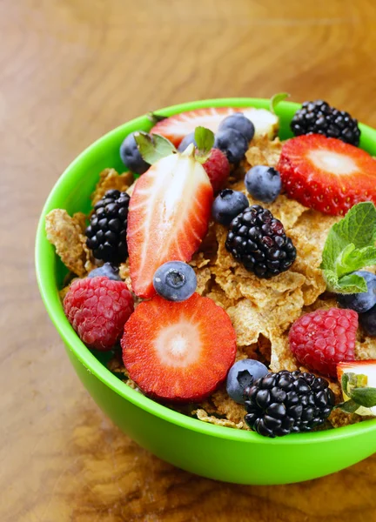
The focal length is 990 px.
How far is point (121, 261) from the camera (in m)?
0.33
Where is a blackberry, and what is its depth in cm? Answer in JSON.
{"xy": [287, 403], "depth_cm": 27.7}
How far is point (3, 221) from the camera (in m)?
0.41
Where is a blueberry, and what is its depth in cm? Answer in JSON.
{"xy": [244, 378], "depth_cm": 29.5}
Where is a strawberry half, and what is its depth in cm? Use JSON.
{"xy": [167, 217], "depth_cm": 31.9}
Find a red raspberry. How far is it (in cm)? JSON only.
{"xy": [98, 311], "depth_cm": 30.6}
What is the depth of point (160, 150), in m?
0.34
